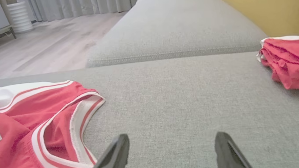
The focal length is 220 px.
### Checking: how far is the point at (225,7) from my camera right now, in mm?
966

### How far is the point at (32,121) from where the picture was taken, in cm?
25.4

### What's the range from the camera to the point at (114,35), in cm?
77.4

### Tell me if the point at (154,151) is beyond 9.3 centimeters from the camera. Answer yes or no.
Yes.

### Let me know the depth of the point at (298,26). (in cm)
54.2

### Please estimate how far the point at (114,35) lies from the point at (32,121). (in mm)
559

